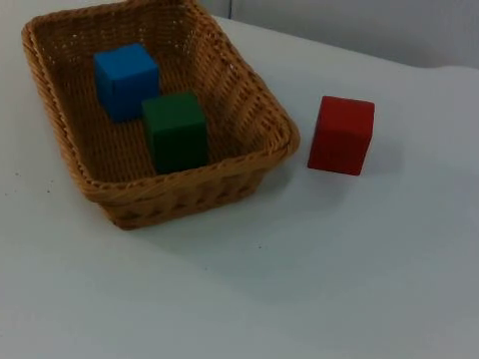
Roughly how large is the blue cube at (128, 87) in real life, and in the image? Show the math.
True size ≈ 6.8 cm
Endpoints: (119, 48), (136, 117)
Size in pixels = √((136 − 119)² + (117 − 48)²) = 71 px
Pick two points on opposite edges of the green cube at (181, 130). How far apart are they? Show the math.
True size ≈ 5.2 cm
Endpoints: (147, 138), (206, 126)
Size in pixels = √((206 − 147)² + (138 − 126)²) = 60 px
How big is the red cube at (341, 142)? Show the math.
True size ≈ 6.7 cm
Endpoints: (335, 172), (350, 99)
Size in pixels = √((350 − 335)² + (172 − 99)²) = 75 px
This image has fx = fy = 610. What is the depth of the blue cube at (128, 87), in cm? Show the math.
Distance = focal length × true size / size in pixels = 610 × 6.8 / 71 = 58.4 cm
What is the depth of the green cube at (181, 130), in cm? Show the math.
Distance = focal length × true size / size in pixels = 610 × 5.2 / 60 = 52.9 cm
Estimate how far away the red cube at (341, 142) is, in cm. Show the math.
Distance = focal length × true size / size in pixels = 610 × 6.7 / 75 = 54.5 cm
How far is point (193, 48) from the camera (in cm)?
65.9
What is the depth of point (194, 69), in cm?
65.7
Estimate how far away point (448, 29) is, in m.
0.677
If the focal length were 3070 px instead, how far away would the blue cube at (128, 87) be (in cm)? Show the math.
Distance = focal length × true size / size in pixels = 3070 × 6.8 / 71 = 294.0 cm
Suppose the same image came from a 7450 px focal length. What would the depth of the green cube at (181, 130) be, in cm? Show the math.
Distance = focal length × true size / size in pixels = 7450 × 5.2 / 60 = 645.7 cm
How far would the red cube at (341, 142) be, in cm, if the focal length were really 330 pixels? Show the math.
Distance = focal length × true size / size in pixels = 330 × 6.7 / 75 = 29.5 cm
